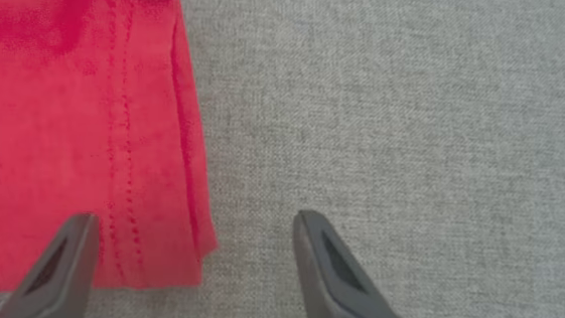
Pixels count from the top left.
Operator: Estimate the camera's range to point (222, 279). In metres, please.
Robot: Around 0.126 m.
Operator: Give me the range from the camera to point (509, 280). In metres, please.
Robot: It's about 0.144 m away.
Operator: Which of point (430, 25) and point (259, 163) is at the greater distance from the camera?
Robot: Point (430, 25), by depth.
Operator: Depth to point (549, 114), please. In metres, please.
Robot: Maybe 0.169 m.
